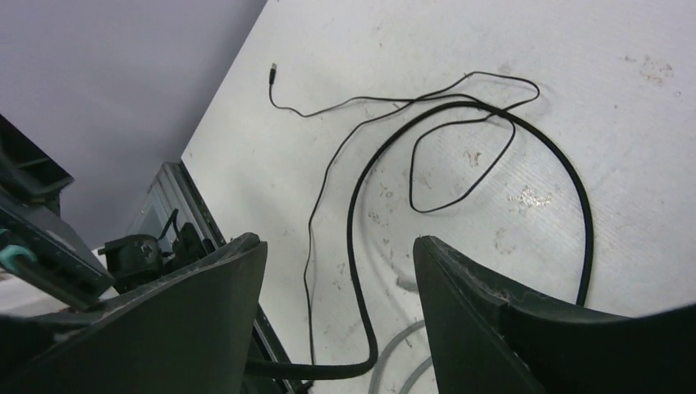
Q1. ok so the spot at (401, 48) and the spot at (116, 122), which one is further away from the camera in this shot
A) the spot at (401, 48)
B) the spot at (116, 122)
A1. B

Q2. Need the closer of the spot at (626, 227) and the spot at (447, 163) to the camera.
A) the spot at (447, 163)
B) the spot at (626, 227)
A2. B

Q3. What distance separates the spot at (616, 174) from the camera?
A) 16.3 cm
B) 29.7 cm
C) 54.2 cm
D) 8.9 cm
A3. B

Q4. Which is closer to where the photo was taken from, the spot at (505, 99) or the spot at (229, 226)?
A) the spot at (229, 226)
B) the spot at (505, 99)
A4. B

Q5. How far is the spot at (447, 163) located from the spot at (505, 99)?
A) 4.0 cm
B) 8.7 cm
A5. B

